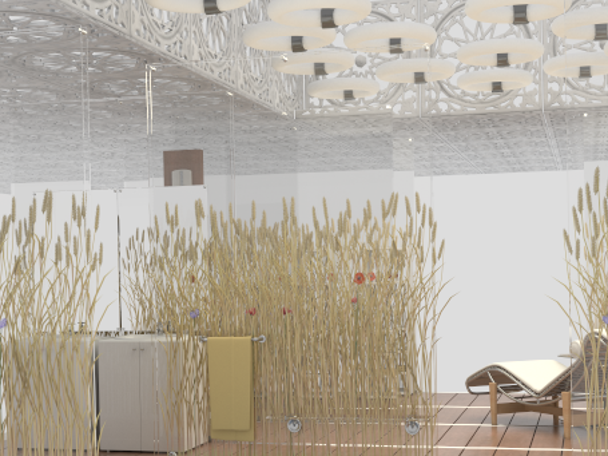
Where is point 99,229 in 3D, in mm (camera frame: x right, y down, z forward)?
(-1559, 10, 8968)

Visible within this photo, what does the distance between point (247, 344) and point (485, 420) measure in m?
3.25

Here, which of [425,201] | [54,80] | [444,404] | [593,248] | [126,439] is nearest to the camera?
[593,248]

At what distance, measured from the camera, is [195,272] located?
7486 mm

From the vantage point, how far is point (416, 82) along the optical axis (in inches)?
284

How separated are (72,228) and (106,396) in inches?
91.8

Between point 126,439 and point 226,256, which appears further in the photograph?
point 126,439

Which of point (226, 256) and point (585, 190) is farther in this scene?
point (226, 256)

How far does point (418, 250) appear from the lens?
717 centimetres

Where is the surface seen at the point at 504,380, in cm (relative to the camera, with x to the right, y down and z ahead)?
(169, 129, 1010)

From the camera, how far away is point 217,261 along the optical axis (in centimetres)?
746

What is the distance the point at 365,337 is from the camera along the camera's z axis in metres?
7.23

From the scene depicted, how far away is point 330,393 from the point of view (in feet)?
23.8

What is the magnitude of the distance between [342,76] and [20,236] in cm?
222

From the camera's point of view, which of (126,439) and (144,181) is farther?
(144,181)

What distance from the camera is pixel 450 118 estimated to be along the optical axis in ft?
40.2

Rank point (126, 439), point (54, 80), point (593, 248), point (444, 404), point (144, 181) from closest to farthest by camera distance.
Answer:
point (593, 248) < point (54, 80) < point (126, 439) < point (144, 181) < point (444, 404)

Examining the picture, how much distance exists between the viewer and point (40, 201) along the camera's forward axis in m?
6.39

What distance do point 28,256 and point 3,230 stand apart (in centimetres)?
21

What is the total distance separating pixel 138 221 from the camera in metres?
8.90

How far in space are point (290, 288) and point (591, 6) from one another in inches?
101

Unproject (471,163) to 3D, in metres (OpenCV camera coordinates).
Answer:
(2.44, -0.93, 17.64)

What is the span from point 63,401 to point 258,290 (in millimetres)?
1572
